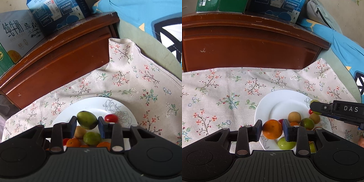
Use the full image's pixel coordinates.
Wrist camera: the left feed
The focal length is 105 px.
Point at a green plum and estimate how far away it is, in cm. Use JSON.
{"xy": [87, 120], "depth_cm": 13.3}
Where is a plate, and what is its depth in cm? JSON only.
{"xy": [95, 103], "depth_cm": 24.6}
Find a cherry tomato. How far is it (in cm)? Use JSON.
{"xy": [111, 118], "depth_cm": 19.2}
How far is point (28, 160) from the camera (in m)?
0.04
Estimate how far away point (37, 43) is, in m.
0.39
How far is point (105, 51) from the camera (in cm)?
28.9
